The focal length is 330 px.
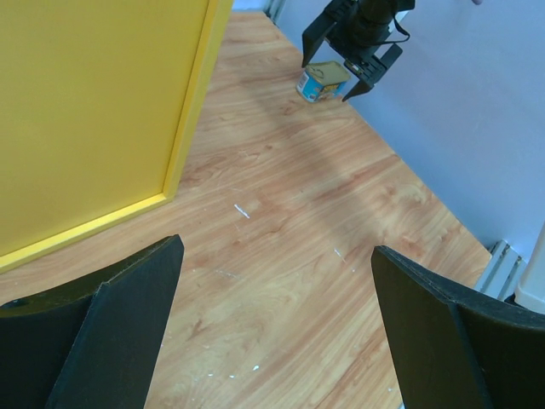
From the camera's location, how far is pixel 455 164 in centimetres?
65.5

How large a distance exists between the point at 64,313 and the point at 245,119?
1.619ft

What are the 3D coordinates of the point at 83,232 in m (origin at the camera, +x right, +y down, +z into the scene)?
(-0.192, 0.024, 0.324)

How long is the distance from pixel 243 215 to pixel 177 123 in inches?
6.45

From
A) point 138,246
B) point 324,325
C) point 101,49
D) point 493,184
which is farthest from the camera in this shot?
point 493,184

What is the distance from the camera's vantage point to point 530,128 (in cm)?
55.2

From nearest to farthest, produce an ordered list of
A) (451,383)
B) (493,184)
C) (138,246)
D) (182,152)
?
(451,383)
(182,152)
(138,246)
(493,184)

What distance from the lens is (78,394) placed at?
0.076 metres

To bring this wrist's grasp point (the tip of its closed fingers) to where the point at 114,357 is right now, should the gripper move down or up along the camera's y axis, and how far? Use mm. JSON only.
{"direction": "down", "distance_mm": 22}

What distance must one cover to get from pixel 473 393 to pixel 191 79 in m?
0.264

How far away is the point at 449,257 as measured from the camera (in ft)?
1.811

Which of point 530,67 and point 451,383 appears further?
point 530,67

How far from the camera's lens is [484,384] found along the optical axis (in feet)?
0.224

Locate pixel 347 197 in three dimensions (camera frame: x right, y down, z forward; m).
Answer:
(0.112, -0.016, 0.531)

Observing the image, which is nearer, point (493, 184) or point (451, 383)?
point (451, 383)

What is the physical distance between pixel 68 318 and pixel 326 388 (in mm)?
343

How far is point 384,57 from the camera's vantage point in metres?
0.531

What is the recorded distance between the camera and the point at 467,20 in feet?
1.823

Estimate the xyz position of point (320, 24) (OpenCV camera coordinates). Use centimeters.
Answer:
(6.7, -28.6, 51.5)

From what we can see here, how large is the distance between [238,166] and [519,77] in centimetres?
48.0

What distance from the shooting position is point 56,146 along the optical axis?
0.229 meters

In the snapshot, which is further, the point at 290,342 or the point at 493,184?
the point at 493,184

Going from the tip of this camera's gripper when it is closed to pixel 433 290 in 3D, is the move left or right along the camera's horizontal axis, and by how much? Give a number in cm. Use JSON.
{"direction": "right", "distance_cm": 4.4}

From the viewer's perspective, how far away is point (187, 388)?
30.1 cm

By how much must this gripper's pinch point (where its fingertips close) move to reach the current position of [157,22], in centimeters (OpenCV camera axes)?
(-7.4, -13.3, 5.4)

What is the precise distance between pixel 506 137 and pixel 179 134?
0.567 metres

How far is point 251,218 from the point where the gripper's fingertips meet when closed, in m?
0.286
